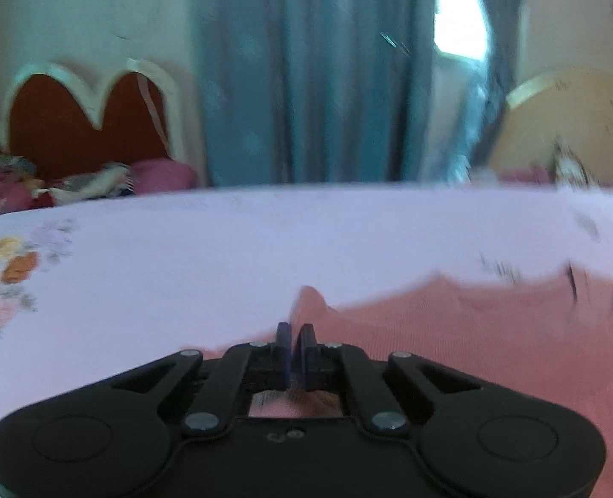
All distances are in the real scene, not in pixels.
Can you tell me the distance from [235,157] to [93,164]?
0.66 metres

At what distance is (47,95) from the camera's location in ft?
3.04

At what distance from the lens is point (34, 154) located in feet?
3.44

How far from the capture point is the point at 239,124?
106.7 centimetres

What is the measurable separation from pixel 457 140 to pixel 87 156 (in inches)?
62.07

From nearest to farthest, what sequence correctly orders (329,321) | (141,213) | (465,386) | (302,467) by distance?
(302,467), (465,386), (329,321), (141,213)

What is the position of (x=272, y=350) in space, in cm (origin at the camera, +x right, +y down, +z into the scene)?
(-1.3, 3.8, 11.4)

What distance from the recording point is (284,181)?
1.20 m

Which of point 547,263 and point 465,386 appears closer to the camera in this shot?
point 465,386

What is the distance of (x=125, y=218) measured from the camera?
0.34 meters

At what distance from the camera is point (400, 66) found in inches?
37.44

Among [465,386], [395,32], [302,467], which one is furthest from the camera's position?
[395,32]

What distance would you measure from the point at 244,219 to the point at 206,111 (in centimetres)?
90.5

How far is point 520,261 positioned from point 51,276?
47.9 cm

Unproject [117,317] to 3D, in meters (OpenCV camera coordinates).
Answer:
(-0.146, 0.053, 0.211)

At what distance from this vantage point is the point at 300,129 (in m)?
1.10

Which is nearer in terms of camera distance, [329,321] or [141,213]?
[329,321]

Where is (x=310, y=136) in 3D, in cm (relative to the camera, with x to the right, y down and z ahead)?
(1.8, -41.5, 112.2)

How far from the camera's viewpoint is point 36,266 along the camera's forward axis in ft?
0.85

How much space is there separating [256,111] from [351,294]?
97.9cm

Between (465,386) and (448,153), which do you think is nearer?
(465,386)

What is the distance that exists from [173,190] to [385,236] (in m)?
0.97

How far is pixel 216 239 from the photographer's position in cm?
30.2
